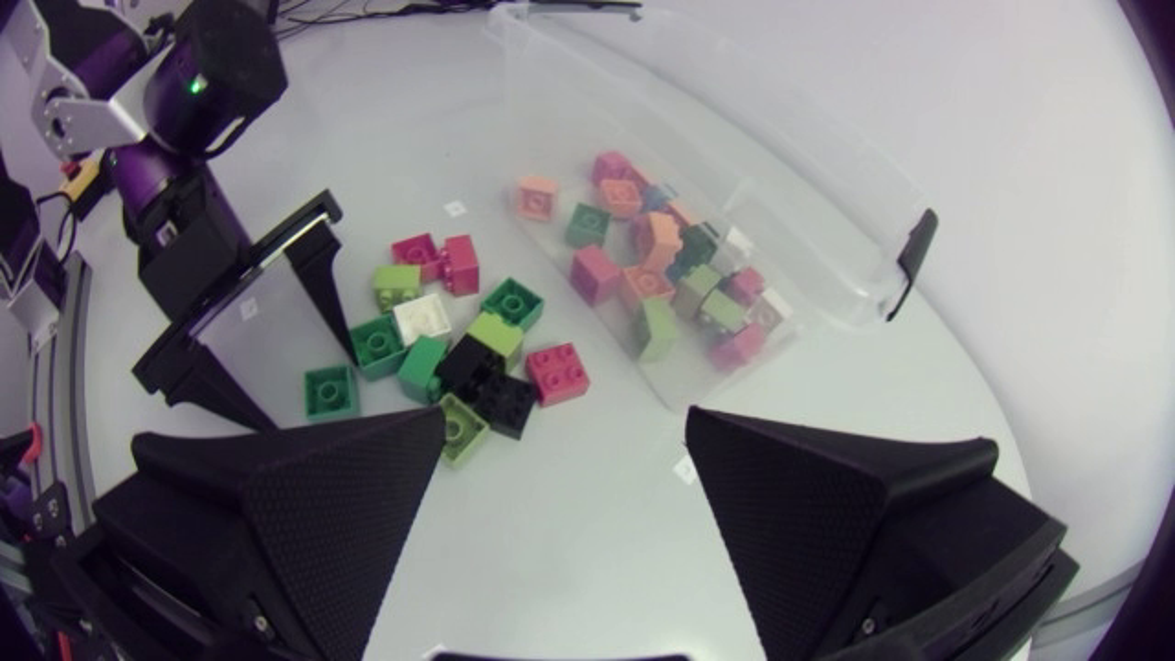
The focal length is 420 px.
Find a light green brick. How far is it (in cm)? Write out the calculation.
Pixel: (491, 331)
Endpoints: (477, 316), (521, 356)
Apparent size = sqrt((521 - 477)**2 + (356 - 316)**2) = 59 px
True size ~ 3.7 cm
Distance from the camera = focal length * true size / apparent size = 420 * 3.7 / 59 = 26.3 cm
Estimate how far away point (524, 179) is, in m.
0.31
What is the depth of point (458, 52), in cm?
56.9
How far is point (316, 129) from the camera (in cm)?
39.9
